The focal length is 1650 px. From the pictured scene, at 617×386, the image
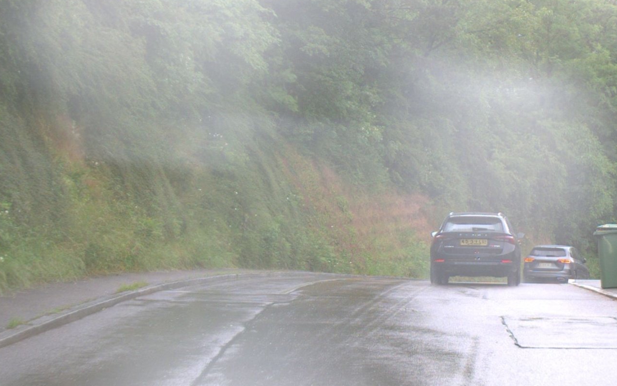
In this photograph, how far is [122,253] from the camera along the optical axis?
28.6 meters

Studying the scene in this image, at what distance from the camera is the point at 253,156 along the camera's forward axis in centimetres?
4620

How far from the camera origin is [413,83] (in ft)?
231

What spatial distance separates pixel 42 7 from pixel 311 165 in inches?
1248

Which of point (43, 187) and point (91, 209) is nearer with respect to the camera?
point (43, 187)

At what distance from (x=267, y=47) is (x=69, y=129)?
18.8 meters

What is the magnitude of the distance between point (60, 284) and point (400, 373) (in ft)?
36.7

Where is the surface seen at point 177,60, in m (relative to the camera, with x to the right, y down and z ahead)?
(-3.19, -3.22, 40.43)

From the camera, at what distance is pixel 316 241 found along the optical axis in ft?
169

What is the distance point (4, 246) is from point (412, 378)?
10013 mm

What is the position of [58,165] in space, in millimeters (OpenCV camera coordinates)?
(-4080, -442, 27043)

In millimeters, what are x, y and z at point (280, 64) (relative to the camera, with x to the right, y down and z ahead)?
(-826, -3717, 48376)

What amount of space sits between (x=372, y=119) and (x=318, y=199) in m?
9.05

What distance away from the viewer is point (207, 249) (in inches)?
1511

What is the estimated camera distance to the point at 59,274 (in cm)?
2468

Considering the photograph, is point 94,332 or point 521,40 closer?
point 94,332

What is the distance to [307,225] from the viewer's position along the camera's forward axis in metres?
51.5

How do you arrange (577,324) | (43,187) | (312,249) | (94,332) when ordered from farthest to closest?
(312,249), (43,187), (577,324), (94,332)

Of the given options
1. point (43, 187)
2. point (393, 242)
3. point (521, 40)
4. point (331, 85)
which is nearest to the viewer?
point (43, 187)

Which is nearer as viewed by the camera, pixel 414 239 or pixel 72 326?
pixel 72 326

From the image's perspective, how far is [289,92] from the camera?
179ft

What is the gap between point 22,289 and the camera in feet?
72.5

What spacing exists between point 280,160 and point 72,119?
21.6m
